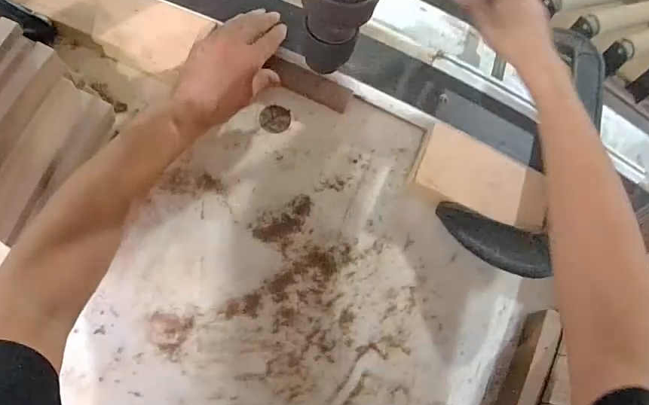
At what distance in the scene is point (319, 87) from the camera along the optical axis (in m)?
0.508

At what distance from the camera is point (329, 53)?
426 mm

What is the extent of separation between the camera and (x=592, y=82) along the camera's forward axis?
1.631 feet

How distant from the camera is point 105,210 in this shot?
1.101ft

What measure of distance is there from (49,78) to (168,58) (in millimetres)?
141

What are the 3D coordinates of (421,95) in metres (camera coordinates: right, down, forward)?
(0.110, -0.119, 0.503)

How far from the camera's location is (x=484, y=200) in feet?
1.552

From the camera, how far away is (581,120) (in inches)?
13.17

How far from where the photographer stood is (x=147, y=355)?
16.39 inches

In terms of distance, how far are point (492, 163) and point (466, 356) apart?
21.1 cm

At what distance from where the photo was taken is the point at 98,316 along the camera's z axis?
41.8cm

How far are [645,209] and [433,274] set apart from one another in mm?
307

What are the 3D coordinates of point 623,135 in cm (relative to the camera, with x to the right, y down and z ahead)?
(47.1, -9.8, 61.4)

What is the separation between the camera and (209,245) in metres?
0.456

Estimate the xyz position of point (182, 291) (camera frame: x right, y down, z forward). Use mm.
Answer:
(-139, 89, 439)

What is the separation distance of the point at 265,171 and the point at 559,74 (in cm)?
30.6
